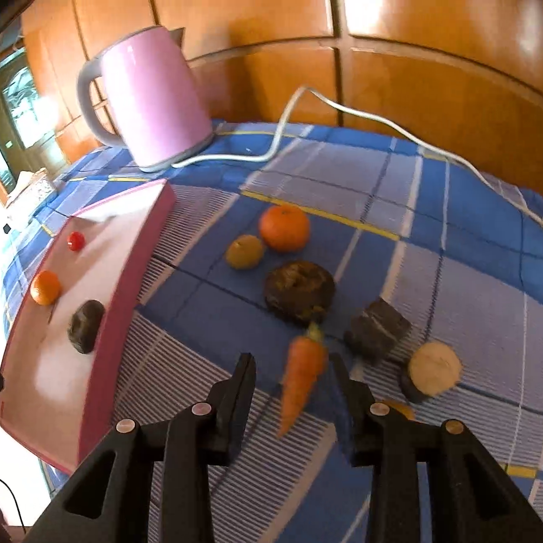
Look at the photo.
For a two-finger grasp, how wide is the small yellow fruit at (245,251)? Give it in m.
0.030 meters
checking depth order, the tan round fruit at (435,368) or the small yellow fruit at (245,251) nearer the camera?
the tan round fruit
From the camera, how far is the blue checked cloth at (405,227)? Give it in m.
0.217 meters
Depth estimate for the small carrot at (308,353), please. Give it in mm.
147 millimeters
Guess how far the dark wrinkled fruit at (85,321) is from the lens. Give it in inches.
6.1 inches
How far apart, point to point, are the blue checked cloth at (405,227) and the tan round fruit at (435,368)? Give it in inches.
5.6 inches
